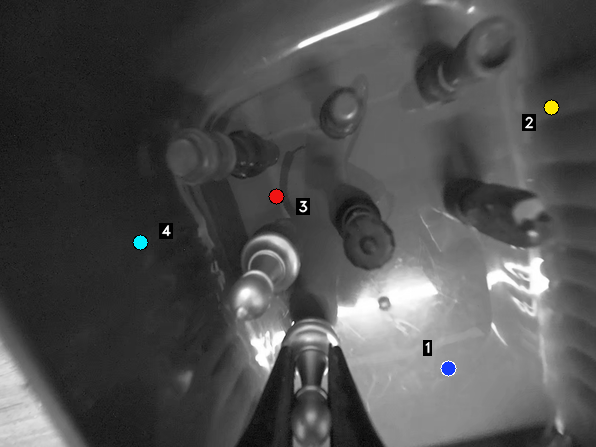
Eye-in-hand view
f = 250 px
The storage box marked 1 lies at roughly 0.119 m from the camera.
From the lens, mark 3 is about 0.107 m away.
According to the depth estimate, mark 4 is 0.085 m from the camera.
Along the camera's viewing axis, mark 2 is 0.082 m out.
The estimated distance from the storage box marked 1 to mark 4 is 0.141 m.
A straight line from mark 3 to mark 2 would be 0.103 m long.
